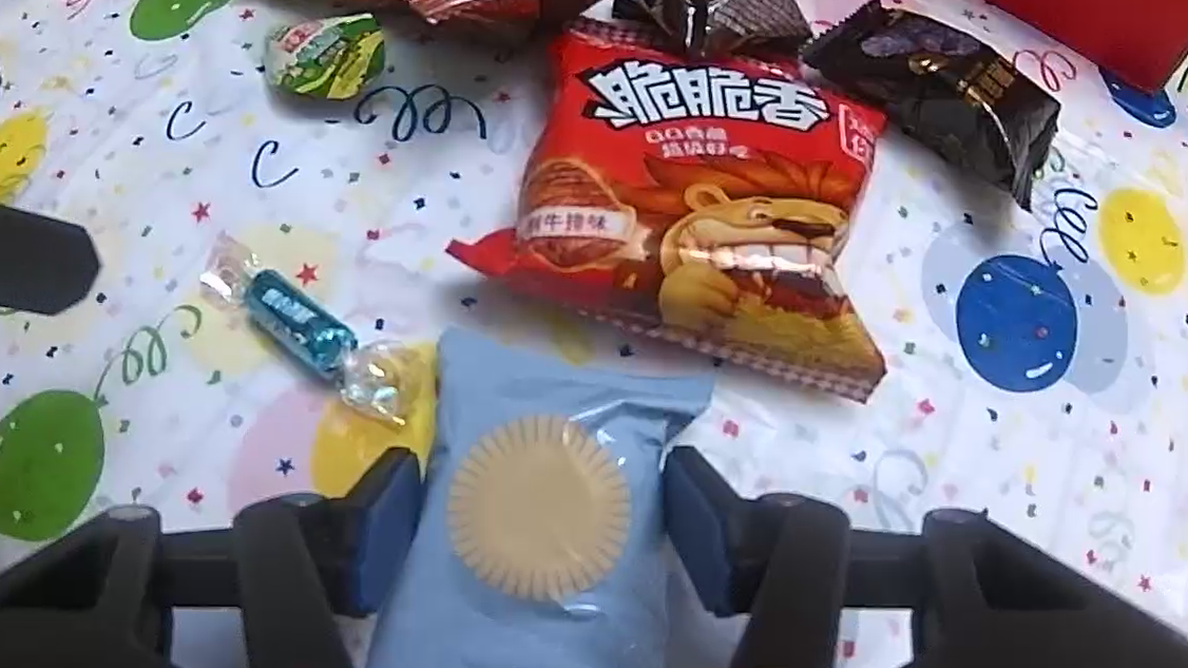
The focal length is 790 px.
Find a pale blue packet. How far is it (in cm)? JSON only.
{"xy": [542, 516], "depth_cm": 13.5}
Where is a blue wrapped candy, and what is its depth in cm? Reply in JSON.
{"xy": [305, 326], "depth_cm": 17.5}
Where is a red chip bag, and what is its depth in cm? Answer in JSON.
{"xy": [701, 210], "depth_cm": 16.7}
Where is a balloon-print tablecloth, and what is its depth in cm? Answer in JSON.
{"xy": [1038, 432], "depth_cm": 17.1}
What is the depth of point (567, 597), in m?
0.128
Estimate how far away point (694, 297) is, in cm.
16.0
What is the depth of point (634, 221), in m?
0.165
